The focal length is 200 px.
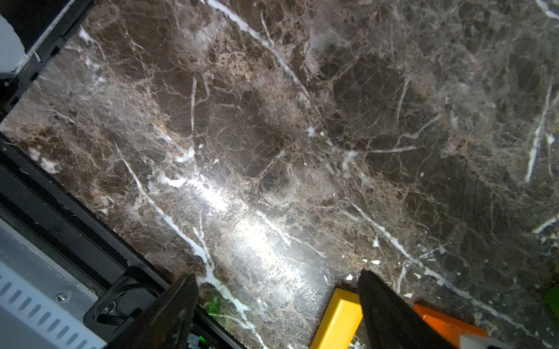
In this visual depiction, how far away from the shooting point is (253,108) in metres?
0.171

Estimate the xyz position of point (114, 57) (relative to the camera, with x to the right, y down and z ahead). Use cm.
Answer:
(-13.1, -8.6, 16.0)

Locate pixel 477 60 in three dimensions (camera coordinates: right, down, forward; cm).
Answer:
(17.9, -9.0, 17.2)

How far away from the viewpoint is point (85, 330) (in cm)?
17.7

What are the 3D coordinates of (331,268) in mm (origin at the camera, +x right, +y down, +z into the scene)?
(57, 94, 199)

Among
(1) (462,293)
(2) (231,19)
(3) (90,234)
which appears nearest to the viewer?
(2) (231,19)

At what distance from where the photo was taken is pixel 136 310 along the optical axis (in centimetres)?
18.5

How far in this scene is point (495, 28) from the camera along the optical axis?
0.553ft

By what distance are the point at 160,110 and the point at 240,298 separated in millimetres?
185

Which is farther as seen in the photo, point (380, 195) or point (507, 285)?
point (507, 285)

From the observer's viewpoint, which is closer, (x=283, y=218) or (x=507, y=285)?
(x=283, y=218)

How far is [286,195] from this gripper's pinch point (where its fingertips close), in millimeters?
94

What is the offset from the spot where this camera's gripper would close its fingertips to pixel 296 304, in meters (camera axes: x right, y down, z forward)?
(0.022, 0.081, 0.109)

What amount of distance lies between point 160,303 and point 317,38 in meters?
0.192

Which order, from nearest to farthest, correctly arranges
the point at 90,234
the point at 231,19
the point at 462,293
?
the point at 231,19 < the point at 90,234 < the point at 462,293

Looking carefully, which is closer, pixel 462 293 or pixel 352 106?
pixel 352 106

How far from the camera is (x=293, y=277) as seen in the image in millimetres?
199

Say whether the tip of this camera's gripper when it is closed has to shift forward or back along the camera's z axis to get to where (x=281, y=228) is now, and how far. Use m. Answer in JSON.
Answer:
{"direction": "forward", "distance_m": 0.094}

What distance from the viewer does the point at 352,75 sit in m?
0.170

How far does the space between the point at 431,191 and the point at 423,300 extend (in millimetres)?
114

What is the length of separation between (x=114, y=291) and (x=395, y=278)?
272 millimetres

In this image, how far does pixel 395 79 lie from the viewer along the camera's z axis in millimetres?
172

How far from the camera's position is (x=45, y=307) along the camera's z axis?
0.616 feet

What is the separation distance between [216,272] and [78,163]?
15.3cm

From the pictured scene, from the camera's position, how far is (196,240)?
0.616 ft

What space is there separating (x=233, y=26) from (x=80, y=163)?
0.172m

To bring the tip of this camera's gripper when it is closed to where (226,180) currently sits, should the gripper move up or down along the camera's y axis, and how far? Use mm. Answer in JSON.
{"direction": "up", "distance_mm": 41}
